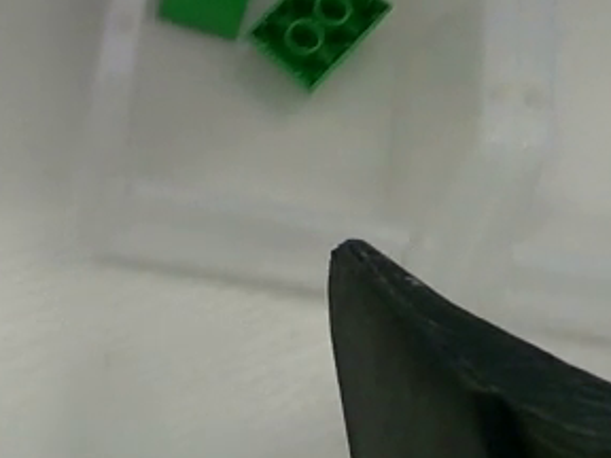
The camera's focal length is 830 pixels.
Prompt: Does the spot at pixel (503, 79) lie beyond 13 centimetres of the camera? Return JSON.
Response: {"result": true}

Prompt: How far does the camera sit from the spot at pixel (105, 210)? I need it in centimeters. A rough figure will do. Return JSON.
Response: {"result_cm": 24}

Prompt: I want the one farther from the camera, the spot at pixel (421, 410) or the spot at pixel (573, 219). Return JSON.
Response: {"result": "spot at pixel (573, 219)"}

